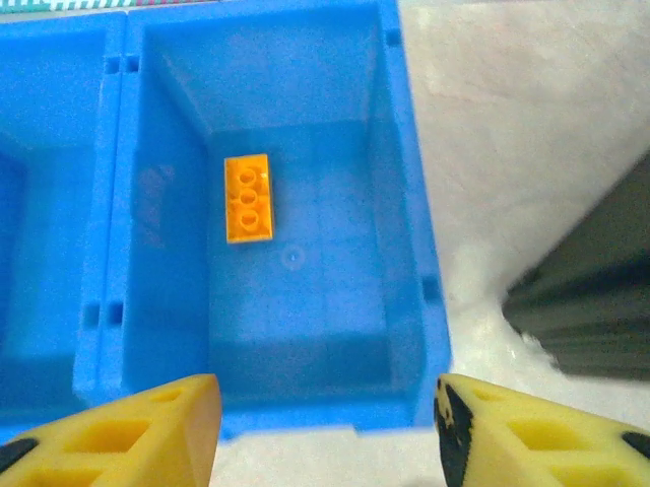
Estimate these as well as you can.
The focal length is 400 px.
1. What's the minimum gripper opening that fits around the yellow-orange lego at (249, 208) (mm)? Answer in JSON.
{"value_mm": 32}
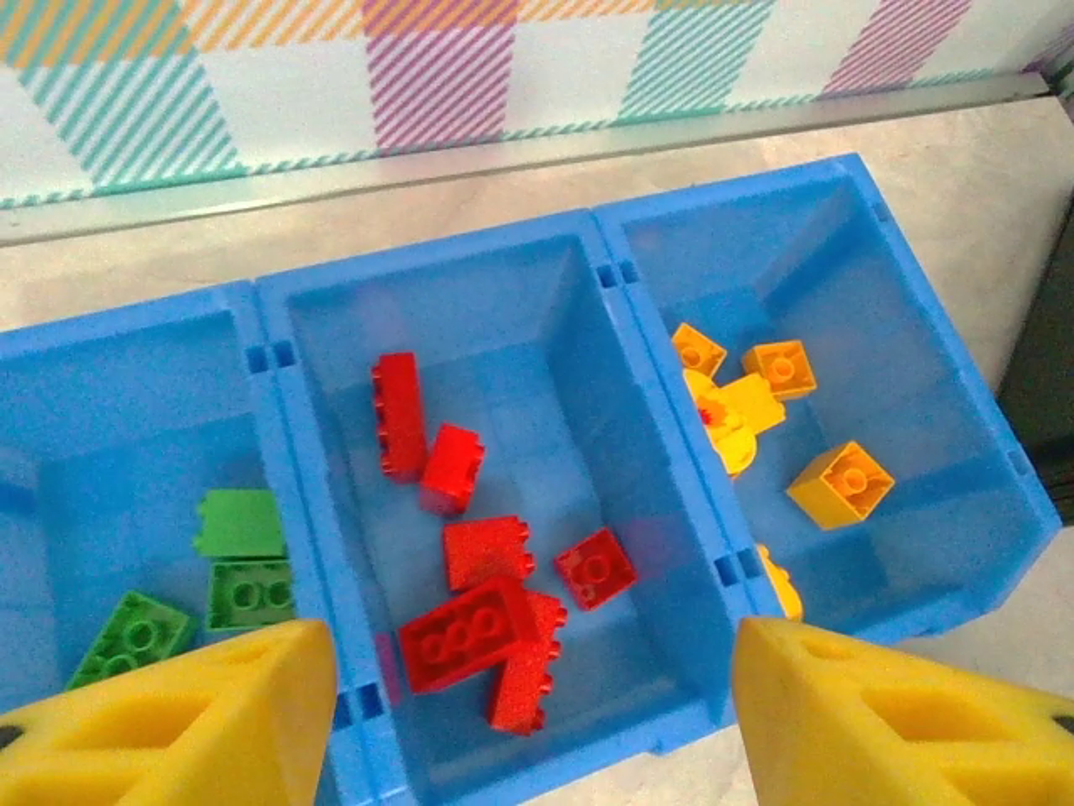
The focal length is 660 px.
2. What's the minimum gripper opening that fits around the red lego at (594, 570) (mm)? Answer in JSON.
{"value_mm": 35}
